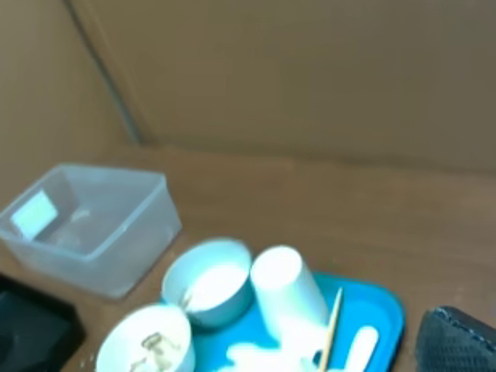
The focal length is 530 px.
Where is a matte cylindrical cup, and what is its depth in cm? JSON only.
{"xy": [293, 304], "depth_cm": 54.9}
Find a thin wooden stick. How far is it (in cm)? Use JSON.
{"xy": [335, 311], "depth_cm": 56.7}
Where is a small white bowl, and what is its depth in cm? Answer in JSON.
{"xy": [160, 319], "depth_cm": 64.9}
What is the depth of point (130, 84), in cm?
109.1
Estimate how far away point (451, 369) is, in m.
0.08
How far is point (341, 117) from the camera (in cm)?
77.5
